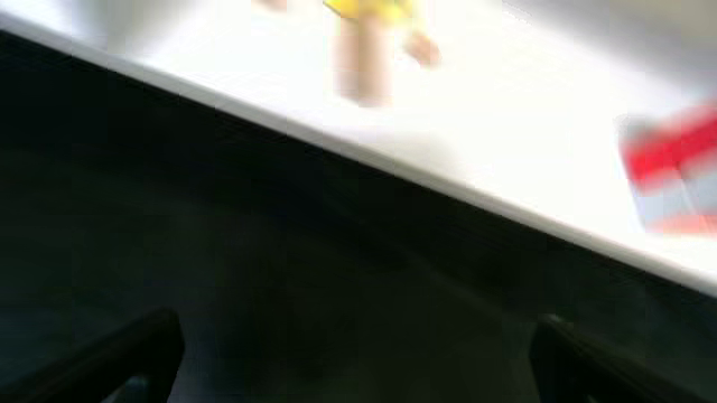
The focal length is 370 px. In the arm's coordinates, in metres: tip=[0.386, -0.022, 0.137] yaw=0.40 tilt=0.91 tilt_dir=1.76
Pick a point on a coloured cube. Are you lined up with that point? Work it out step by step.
Coloured cube: pixel (678, 168)
Going straight down, the gripper lands at: (298, 335)
Offset right in the image ≈ 0.166 m
Offset up in the image ≈ 0.080 m
Image right, in the arm's axes = (cos(yaw), sin(yaw)) = (cos(0.40), sin(0.40)) = (0.921, 0.389)
Image up, in the arm's axes = (-sin(yaw), cos(yaw)) = (-0.389, 0.921)
Move = offset right · image right + offset up · image up = 0.166 · (0.921, 0.389) + 0.080 · (-0.389, 0.921) = (0.122, 0.138) m
Target = tip + move = (0.386, -0.022) + (0.122, 0.138) = (0.508, 0.116) m
Length of the move = √(0.122² + 0.138²) = 0.184 m
Lined up (within 0.02 m)? 0.184 ≥ 0.02, so no
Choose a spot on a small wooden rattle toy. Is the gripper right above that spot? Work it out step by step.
Small wooden rattle toy: pixel (364, 46)
Going straight down, the gripper lands at: (298, 335)
Offset right in the image ≈ 0.009 m
Offset up in the image ≈ 0.133 m
Image right, in the arm's axes = (cos(yaw), sin(yaw)) = (cos(0.40), sin(0.40)) = (0.921, 0.389)
Image up, in the arm's axes = (-sin(yaw), cos(yaw)) = (-0.389, 0.921)
Move = offset right · image right + offset up · image up = 0.009 · (0.921, 0.389) + 0.133 · (-0.389, 0.921) = (-0.043, 0.126) m
Target = tip + move = (0.386, -0.022) + (-0.043, 0.126) = (0.343, 0.104) m
Length of the move = √((-0.043)² + 0.126²) = 0.133 m
Lined up (within 0.02 m)? 0.133 ≥ 0.02, so no
